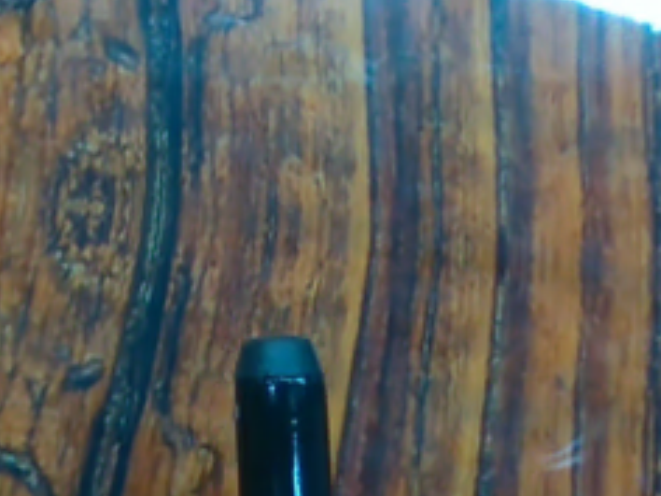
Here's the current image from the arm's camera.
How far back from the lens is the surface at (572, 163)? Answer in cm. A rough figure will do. The camera sees the surface at (572, 163) at a depth of 35 cm.
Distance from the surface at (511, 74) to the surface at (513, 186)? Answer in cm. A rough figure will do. distance from the surface at (513, 186) to the surface at (511, 74) is roughly 3 cm
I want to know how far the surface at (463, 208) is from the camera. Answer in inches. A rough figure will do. The estimated depth of the surface at (463, 208) from the camera is 13 in.
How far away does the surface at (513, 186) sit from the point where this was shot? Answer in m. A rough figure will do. The surface at (513, 186) lies at roughly 0.35 m from the camera.
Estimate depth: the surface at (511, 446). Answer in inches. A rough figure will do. From the lens, the surface at (511, 446) is about 13 in away.
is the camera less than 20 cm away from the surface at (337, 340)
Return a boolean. false
